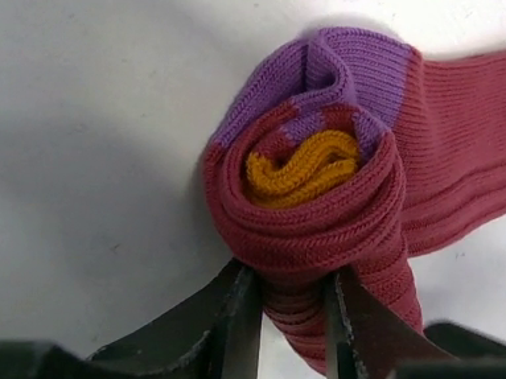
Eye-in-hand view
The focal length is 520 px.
Query: Estimate the distance between the camera and the sock at [470, 139]. A rough figure will do.
Result: 203 mm.
Query: Could you work out how far sideways the hand must move to line up with the sock at [470, 139]? A rough figure will do.
Result: Right: 66 mm.
